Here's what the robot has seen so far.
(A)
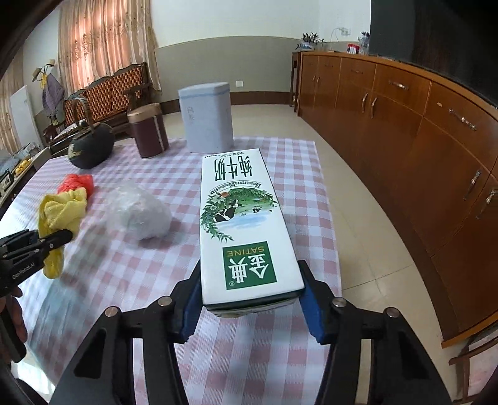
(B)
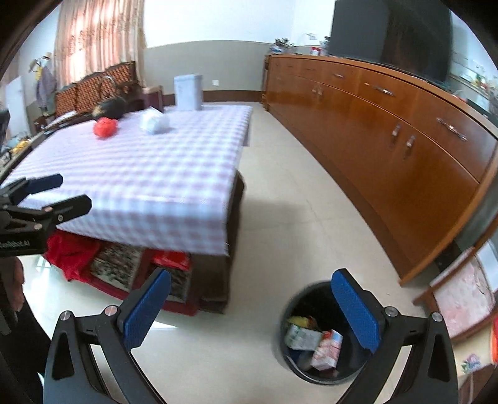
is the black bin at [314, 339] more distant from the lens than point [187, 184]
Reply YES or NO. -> YES
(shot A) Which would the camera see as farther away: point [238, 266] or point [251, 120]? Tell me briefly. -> Point [251, 120], by depth.
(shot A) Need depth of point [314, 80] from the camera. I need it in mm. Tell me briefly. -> Approximately 1319 mm.
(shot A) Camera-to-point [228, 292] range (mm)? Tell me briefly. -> Roughly 89 mm.
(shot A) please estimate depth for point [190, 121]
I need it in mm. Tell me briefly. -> Roughly 293 mm.
